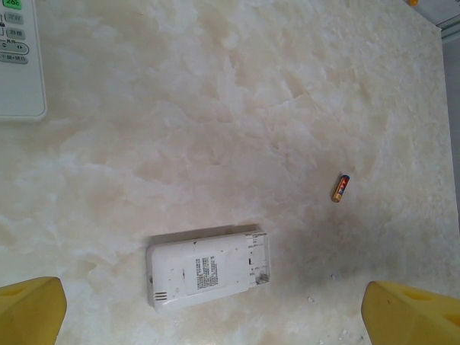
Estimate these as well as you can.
What horizontal-and-vertical displacement aligns the gripper with the white remote?
Options: right 13 cm, then up 4 cm | left 13 cm, then down 4 cm | right 13 cm, then down 4 cm | left 13 cm, then up 4 cm
Answer: left 13 cm, then up 4 cm
Fingertips to the battery, what's the distance?
Options: 180 cm | 103 cm | 34 cm | 59 cm
Answer: 34 cm
Project the fingertip-to-white remote vector onto the approach axis: how long is it?
Options: 13 cm | 51 cm | 26 cm
Answer: 13 cm
